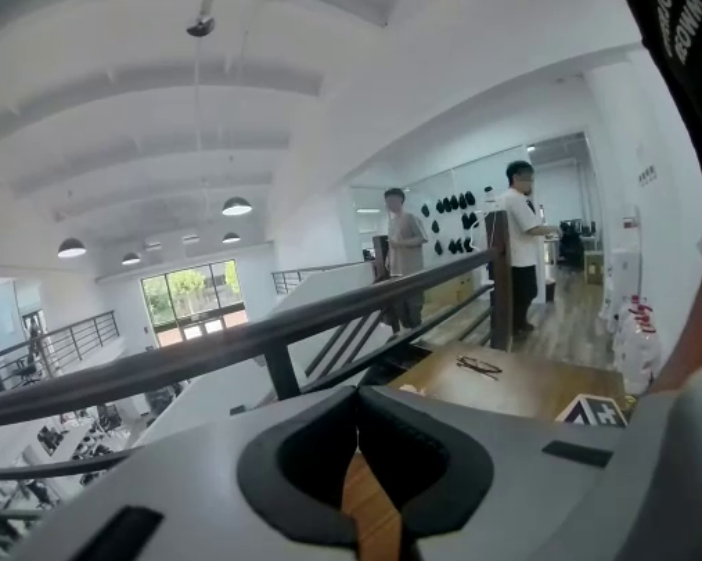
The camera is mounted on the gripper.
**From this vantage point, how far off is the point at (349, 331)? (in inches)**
90.1 inches

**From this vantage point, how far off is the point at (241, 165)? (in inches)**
153.5 inches

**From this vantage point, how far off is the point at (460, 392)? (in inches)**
18.5 inches

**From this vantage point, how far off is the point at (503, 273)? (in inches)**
51.9 inches

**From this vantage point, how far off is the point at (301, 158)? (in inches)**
134.6 inches

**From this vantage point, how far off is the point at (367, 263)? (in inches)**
100.0 inches

